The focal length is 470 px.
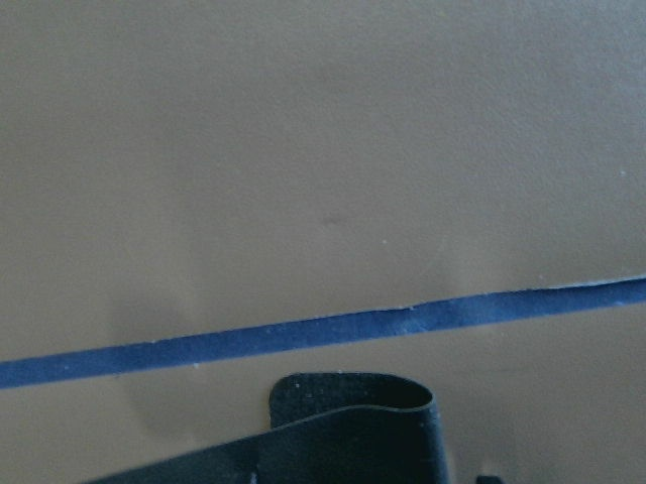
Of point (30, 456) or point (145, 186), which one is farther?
point (30, 456)

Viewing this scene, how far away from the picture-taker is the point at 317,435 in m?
0.149

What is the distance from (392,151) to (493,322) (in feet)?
0.211

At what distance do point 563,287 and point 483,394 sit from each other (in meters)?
0.044

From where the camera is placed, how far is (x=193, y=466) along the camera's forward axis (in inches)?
5.96

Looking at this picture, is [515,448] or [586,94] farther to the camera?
[515,448]

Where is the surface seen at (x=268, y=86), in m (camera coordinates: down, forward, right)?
(-0.048, 0.144, -0.017)

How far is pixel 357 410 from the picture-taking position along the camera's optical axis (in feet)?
0.492

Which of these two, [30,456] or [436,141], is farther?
[30,456]

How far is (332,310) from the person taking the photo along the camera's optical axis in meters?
0.155

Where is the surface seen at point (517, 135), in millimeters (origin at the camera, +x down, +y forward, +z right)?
(-32, 142, 59)

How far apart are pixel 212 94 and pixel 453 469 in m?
0.150

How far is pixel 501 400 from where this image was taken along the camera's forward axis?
0.157 meters

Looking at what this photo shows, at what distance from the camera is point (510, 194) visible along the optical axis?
145 millimetres

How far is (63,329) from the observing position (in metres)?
0.163

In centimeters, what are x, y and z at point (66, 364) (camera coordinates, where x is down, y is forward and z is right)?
(4.4, 16.5, -9.1)

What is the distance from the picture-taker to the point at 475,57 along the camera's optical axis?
139 mm

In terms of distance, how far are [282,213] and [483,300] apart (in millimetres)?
71

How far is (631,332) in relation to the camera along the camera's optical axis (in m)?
0.150

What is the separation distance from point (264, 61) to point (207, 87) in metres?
0.020
